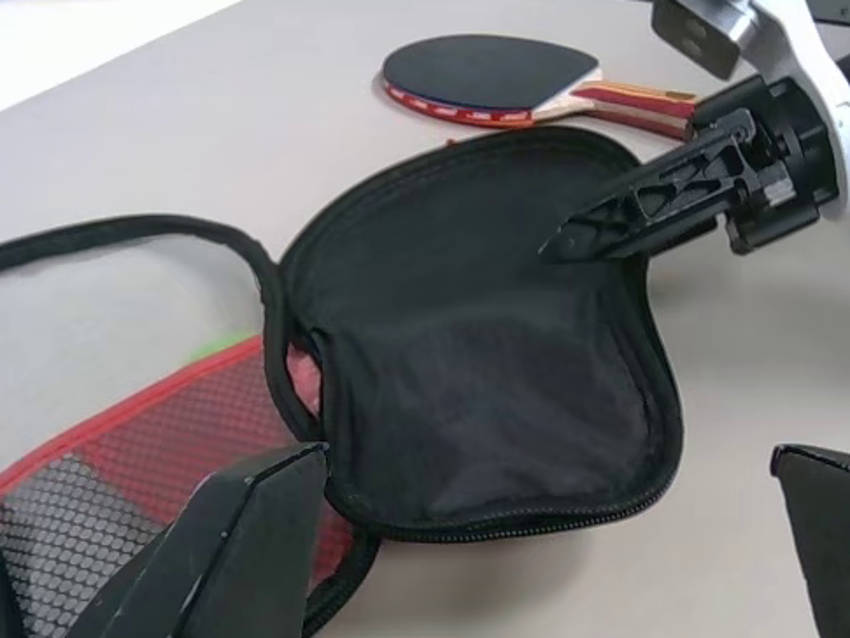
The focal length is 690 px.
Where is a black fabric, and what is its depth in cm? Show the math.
Location: (500, 395)
Edge pixels: (323, 369), (647, 311)
Size in pixels = sqrt((647 - 323)^2 + (369 - 311)^2) = 329 px
Actual size ≈ 12.3 cm
Depth = focal length * actual size / size in pixels = 690 * 12.3 / 329 = 25.8 cm
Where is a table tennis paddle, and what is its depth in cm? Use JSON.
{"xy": [472, 79], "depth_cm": 50.1}
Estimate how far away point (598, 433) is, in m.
0.229
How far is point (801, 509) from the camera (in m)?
0.097
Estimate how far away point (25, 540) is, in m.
0.208
